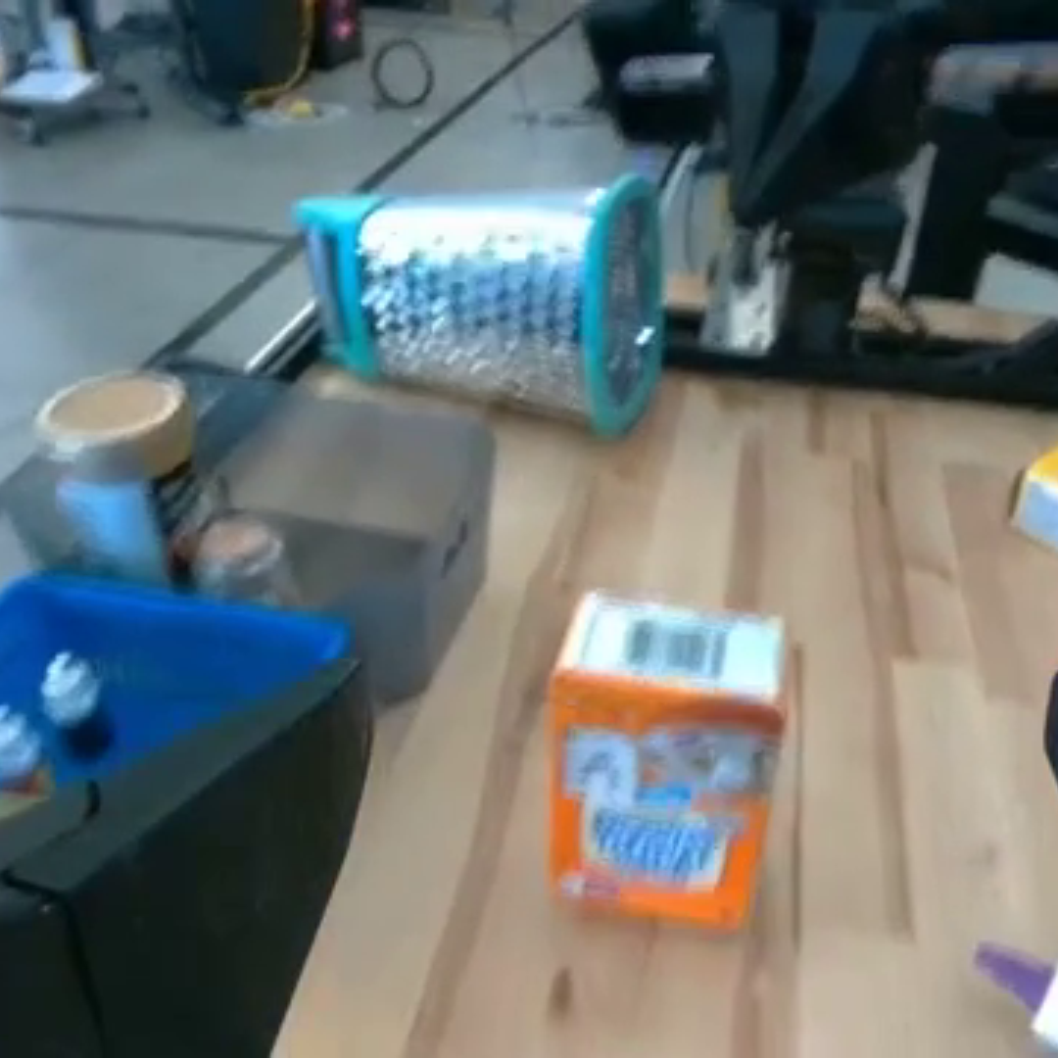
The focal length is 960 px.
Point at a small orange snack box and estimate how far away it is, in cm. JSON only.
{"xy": [668, 674], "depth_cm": 28.6}
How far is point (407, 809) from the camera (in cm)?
39.5
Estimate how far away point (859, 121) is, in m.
0.323
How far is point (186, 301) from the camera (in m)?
2.631
